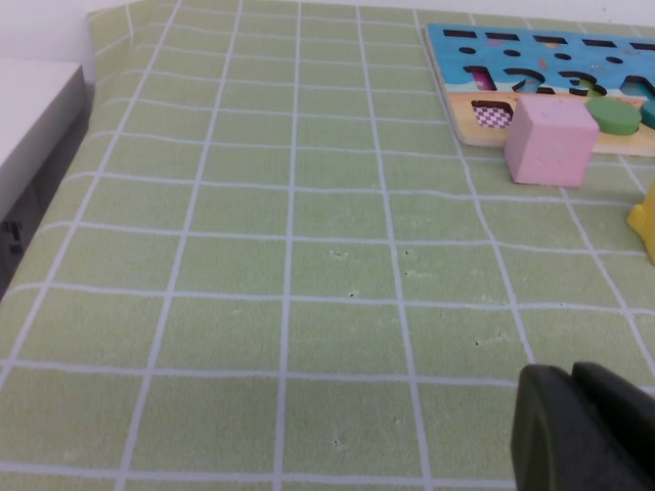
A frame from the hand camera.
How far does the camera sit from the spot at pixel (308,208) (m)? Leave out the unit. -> 0.315
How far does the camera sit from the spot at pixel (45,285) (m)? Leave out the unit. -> 0.256
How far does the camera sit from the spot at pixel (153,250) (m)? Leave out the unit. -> 0.280
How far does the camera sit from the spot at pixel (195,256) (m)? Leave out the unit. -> 0.279
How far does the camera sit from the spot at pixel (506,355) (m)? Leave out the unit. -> 0.248
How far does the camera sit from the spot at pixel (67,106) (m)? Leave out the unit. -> 0.526
